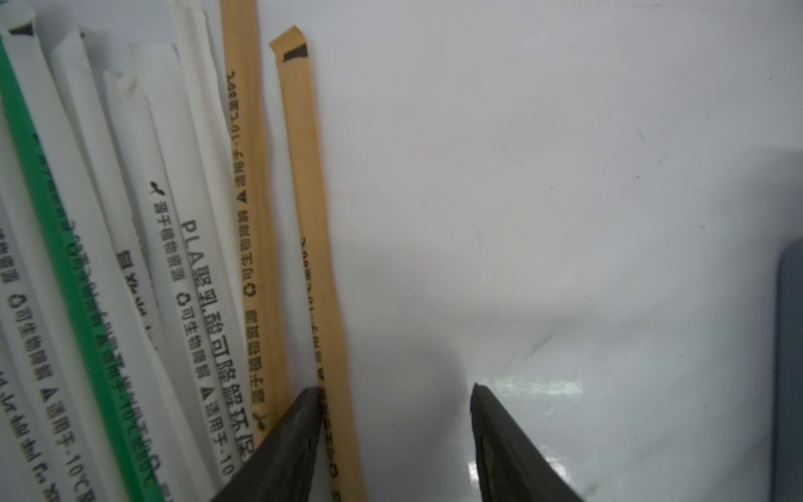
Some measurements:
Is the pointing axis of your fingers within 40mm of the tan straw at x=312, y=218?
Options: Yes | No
No
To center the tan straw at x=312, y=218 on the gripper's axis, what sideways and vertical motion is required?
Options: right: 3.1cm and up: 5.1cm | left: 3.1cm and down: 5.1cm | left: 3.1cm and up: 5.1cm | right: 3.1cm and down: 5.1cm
left: 3.1cm and up: 5.1cm
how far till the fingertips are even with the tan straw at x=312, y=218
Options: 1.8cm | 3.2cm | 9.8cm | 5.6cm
3.2cm
